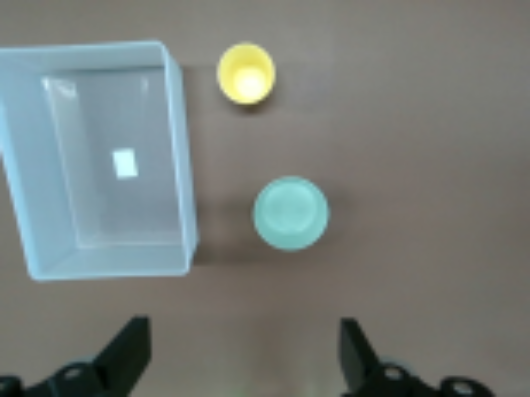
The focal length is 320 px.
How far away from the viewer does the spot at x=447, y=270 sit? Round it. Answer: 58 centimeters
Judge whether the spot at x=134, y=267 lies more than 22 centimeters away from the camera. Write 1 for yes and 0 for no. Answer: 1
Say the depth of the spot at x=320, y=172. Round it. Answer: 54 centimeters
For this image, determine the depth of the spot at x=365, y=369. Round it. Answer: 11 centimeters
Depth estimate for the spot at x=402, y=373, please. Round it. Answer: 10 centimeters
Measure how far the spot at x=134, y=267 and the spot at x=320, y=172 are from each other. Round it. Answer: 33 centimeters
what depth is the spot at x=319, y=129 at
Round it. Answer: 53 centimeters
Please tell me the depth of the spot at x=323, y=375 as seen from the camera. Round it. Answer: 64 centimeters
